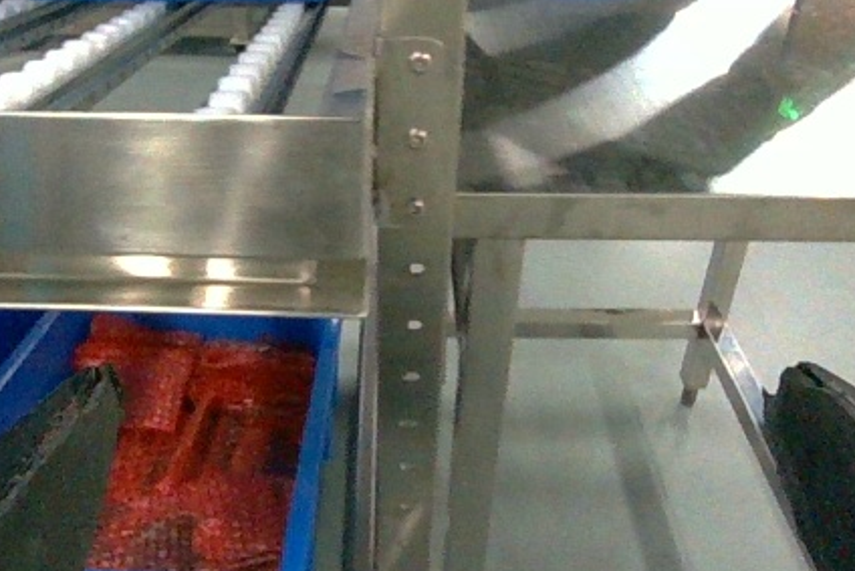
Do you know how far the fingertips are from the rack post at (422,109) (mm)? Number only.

391

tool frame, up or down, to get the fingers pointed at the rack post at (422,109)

down

